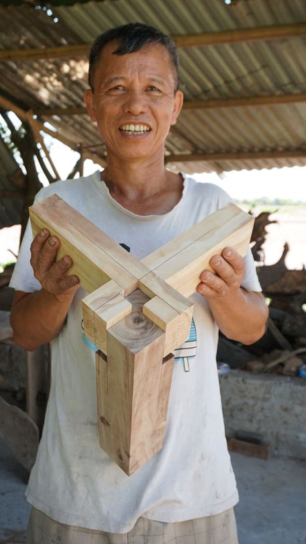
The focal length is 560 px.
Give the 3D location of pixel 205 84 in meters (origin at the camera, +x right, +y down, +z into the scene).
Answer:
(0.53, -1.91, 5.73)

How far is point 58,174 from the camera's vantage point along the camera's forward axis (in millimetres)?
7455

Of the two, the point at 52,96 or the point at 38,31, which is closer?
the point at 38,31

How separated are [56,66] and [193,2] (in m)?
2.11

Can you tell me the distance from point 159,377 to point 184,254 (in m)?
0.27

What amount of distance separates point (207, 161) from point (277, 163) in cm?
91

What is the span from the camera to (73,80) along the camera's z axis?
6.24 metres

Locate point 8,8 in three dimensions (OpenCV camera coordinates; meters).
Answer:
(-1.38, -2.51, 5.36)

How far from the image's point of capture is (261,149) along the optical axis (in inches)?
268

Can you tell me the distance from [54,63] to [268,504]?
4.80m

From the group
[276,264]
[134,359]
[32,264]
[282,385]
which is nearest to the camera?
[134,359]

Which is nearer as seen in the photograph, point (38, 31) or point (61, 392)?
point (61, 392)

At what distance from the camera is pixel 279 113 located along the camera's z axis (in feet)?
19.4

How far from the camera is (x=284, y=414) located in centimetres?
419

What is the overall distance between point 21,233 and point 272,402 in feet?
11.8

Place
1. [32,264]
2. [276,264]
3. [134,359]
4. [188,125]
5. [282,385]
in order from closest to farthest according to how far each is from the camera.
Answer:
1. [134,359]
2. [32,264]
3. [282,385]
4. [276,264]
5. [188,125]

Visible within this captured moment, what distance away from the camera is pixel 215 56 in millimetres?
5236

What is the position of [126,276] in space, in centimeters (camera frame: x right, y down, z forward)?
(-5, 1, 115)

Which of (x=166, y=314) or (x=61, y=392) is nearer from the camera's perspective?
(x=166, y=314)

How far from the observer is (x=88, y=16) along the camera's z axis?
5.09 metres

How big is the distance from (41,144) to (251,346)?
3799 millimetres

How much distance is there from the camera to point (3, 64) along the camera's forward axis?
21.1 feet

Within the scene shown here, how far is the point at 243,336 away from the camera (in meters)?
1.48
